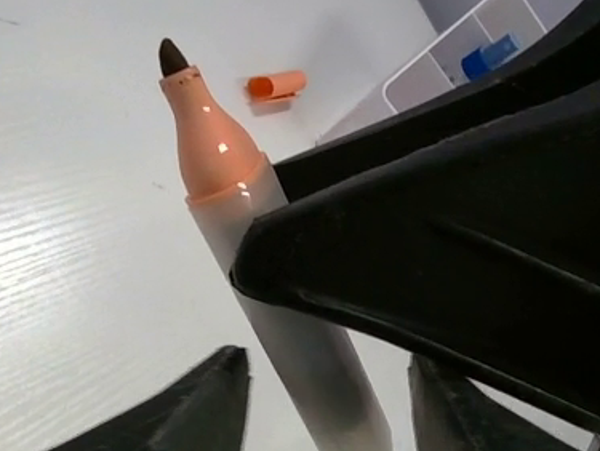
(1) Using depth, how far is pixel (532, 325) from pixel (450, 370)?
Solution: 1.8 centimeters.
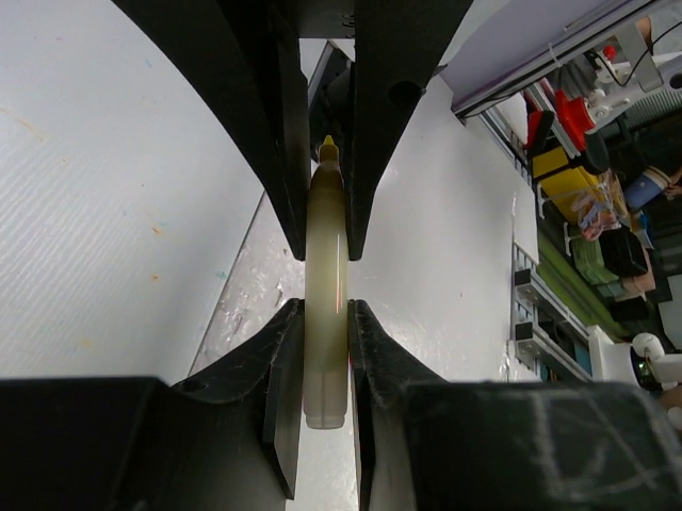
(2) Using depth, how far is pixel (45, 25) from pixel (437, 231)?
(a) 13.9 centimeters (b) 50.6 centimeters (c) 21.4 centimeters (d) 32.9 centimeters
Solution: b
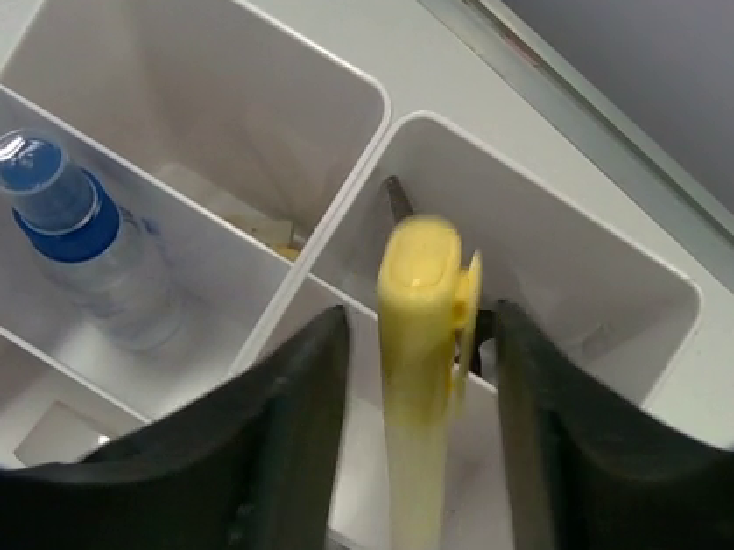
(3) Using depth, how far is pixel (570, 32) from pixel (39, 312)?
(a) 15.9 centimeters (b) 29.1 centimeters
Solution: b
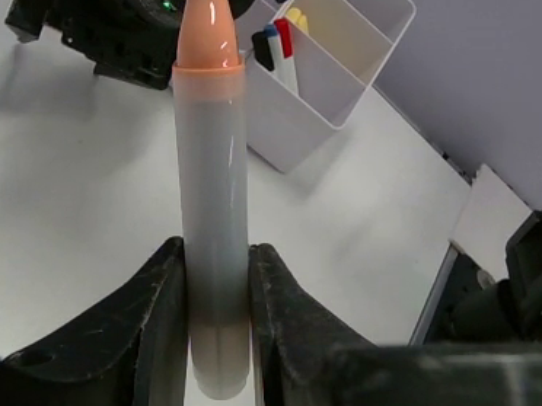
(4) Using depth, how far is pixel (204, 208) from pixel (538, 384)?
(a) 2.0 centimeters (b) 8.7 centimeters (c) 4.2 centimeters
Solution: b
